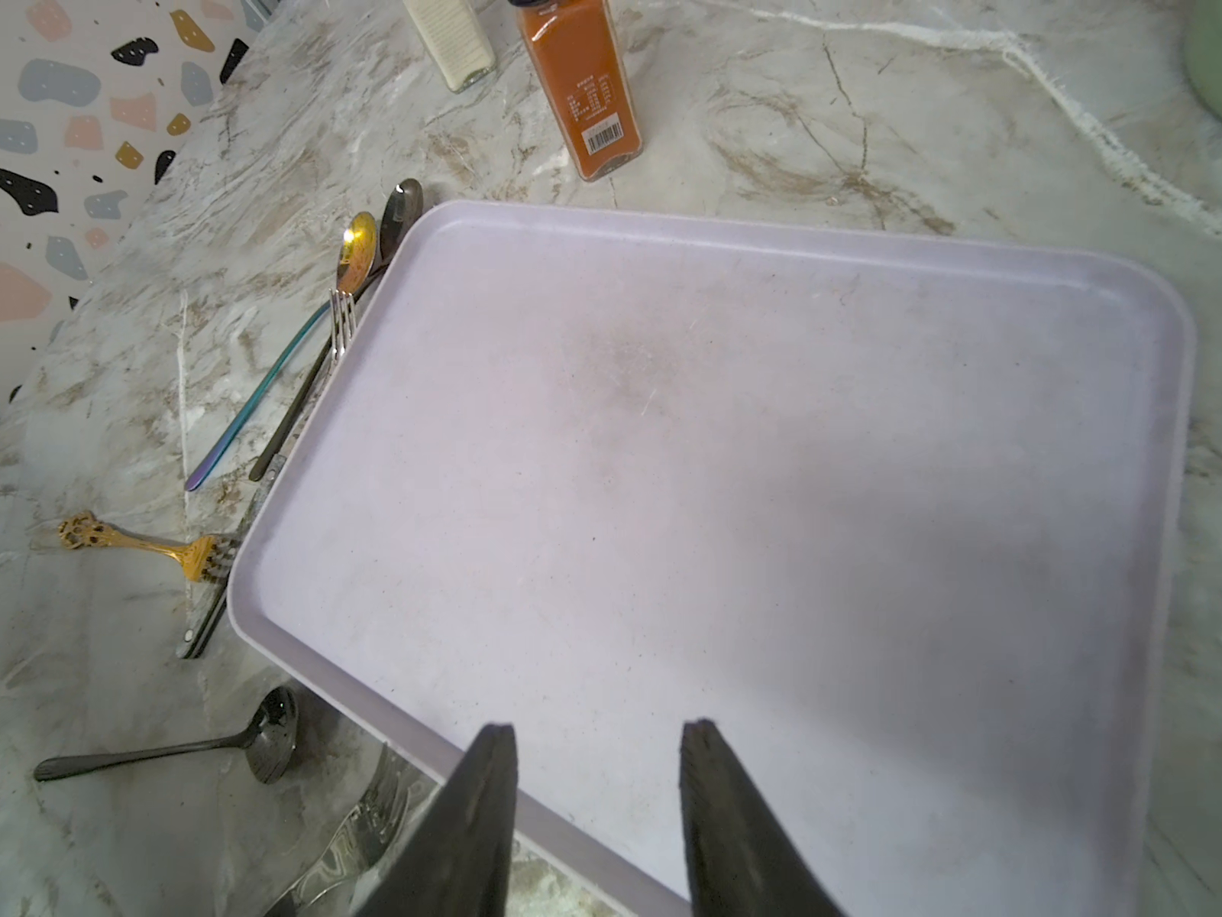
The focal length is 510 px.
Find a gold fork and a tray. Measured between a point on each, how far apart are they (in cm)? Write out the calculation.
Gold fork: pixel (205, 558), depth ≈ 30.9 cm
Tray: pixel (771, 479), depth ≈ 21.7 cm
Difference across the image ≈ 31.3 cm
Depth difference = 30.9 - 21.7 = 9.2 cm
Total distance = √(difference across the image² + depth difference²) = √(31.3² + 9.2²) = 32.6 cm
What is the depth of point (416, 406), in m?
0.295
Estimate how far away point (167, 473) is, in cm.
35.3
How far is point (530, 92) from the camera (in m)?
0.366
